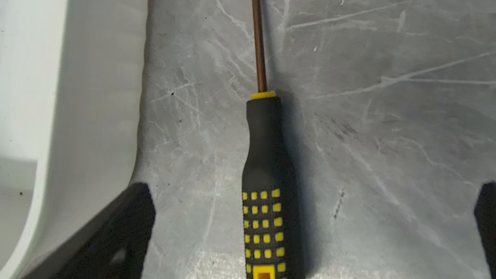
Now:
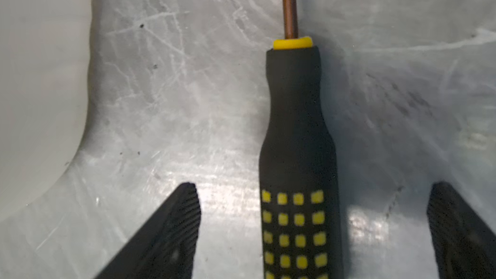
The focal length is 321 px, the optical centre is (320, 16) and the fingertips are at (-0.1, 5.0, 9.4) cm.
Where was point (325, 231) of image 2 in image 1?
[282, 216]
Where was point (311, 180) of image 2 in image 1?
[271, 181]
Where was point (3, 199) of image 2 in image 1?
[86, 207]
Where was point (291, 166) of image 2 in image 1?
[258, 172]
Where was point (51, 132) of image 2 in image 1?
[115, 165]
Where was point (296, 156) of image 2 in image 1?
[262, 165]
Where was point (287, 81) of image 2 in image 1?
[258, 119]
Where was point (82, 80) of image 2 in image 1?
[134, 133]
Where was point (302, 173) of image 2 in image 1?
[265, 177]
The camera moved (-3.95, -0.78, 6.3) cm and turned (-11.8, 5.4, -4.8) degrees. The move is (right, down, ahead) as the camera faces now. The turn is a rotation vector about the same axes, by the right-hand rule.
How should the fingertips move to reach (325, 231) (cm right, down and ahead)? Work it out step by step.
In image 1: (282, 216)
Lens distortion: small
With the camera's turn undone = (282, 216) rotated by (11.8, -5.4, 4.8) degrees = (243, 132)
Disparity in y = 132 - 231 = -99 px
Pixels from centre = 132 - 16 = 116 px
Depth = (focal length * move down - pixels from centre * move ahead) / disparity = (321 * (-0.78) - 116 * 6.3) / (-99) = (-250.38 - 730.8) / (-99) = -981.18 / (-99) = 9.9 cm
Right of the camera: about 0.2 cm
Down from the camera: about 6.2 cm
From the fingertips = (right, down, depth) - fingertips = (0.2, 6.2, 9.9) - (-0.1, 5.0, 9.4) = (0.3, 1.2, 0.5) cm
Between the fingers? maybe
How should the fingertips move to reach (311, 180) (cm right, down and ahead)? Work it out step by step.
In image 1: (271, 181)
Lens distortion: small
With the camera's turn undone = (271, 181) rotated by (11.8, -5.4, 4.8) degrees = (234, 101)
Disparity in y = 101 - 180 = -79 px
Pixels from centre = 101 - 16 = 85 px
Depth = (focal length * move down - pixels from centre * move ahead) / disparity = (321 * (-0.78) - 85 * 6.3) / (-79) = (-250.38 - 535.5) / (-79) = -785.88 / (-79) = 9.9 cm
Right of the camera: about -0.3 cm
Down from the camera: about 4.8 cm
From the fingertips = (right, down, depth) - fingertips = (-0.3, 4.8, 9.9) - (-0.1, 5.0, 9.4) = (-0.2, -0.2, 0.5) cm
Between the fingers? maybe
